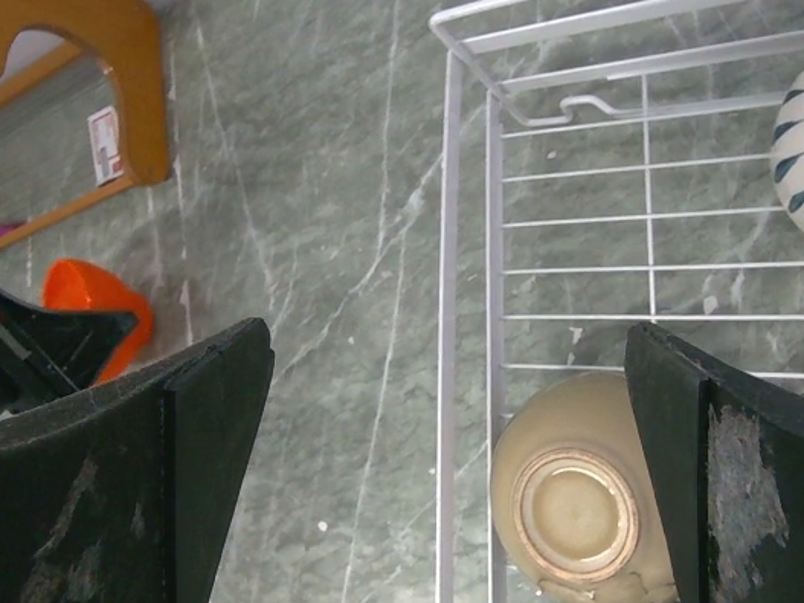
**Question:** If you ran np.fliplr on the photo, which side would the tan bowl near <575, 515> appear on, right or left?
**Answer:** left

**Question:** If x were measured rightward from the left edge, which of the dish rack near <647, 98> and the image centre would have the higher x, the object or the centre?
**Answer:** the object

**Question:** If a curtain were drawn across the photo starting from the left edge, would the dish rack near <647, 98> be hidden before the centre is?
**Answer:** no

